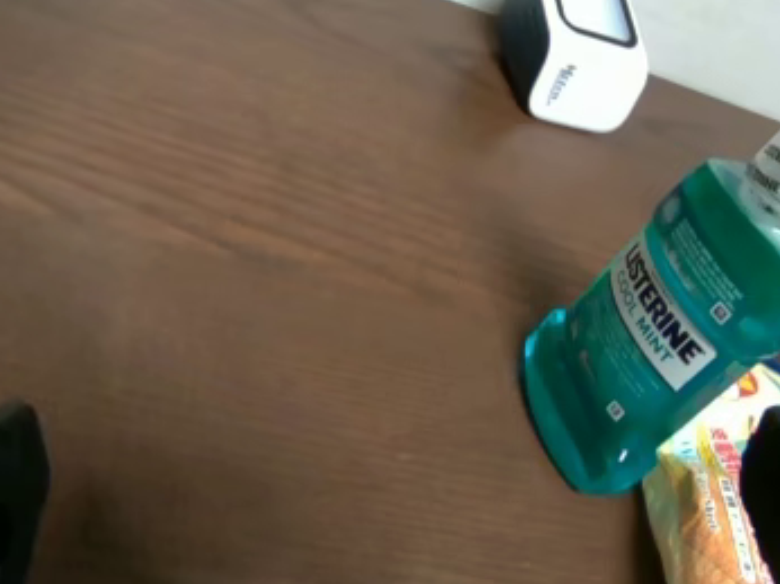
| forward fingertip travel left to the bottle | 13 cm |
